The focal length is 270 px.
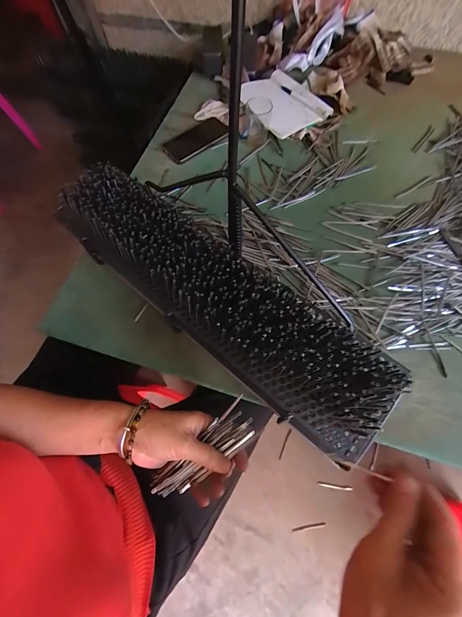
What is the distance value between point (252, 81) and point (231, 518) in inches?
50.17

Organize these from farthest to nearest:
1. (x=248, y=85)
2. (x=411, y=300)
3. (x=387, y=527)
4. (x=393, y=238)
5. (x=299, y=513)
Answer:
1. (x=299, y=513)
2. (x=248, y=85)
3. (x=393, y=238)
4. (x=411, y=300)
5. (x=387, y=527)

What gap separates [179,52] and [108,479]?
131.4cm

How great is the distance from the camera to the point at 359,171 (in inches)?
23.84

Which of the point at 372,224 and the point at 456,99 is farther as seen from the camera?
the point at 456,99

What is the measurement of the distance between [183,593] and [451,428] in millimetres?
919

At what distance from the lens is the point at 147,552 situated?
1.144 ft

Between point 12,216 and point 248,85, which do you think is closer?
point 248,85

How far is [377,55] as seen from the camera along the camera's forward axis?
0.699 metres

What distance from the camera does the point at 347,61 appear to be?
28.95 inches

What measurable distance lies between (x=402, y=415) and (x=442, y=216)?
411 millimetres

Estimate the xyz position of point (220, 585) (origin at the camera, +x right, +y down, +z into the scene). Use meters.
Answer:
(-0.031, 0.828, 0.813)

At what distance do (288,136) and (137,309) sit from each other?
0.532 m

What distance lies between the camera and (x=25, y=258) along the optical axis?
131.3cm

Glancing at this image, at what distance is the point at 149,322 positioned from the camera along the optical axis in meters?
0.476

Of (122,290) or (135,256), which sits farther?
(122,290)

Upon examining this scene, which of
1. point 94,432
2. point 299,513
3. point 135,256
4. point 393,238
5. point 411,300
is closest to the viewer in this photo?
point 94,432

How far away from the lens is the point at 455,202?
0.563 m

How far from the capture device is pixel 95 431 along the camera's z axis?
0.963 feet

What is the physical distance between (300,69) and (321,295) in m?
0.685

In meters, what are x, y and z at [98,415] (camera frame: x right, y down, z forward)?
(-0.144, 0.117, 0.296)

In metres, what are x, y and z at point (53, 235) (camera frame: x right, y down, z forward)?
(-0.872, -0.361, 1.334)

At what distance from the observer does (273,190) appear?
0.595m
